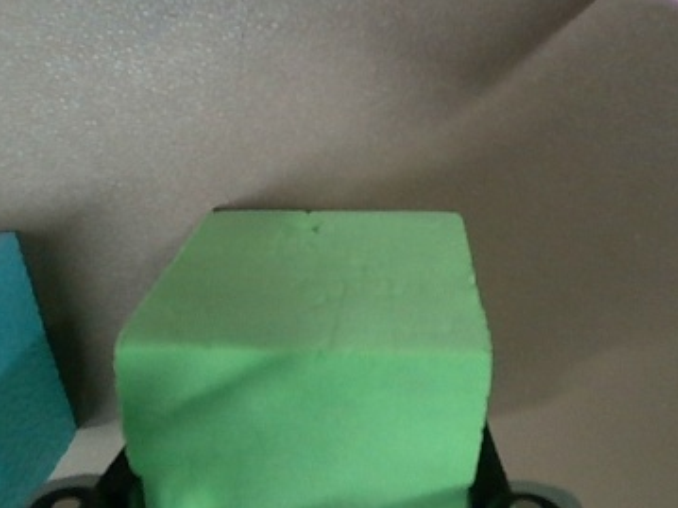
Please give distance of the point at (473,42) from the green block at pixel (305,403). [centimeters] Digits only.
8.3
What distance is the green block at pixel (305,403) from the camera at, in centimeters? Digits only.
11.8
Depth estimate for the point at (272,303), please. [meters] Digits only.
0.128
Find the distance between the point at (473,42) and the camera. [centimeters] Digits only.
15.1
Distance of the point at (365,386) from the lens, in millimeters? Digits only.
116
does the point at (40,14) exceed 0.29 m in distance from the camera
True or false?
False.
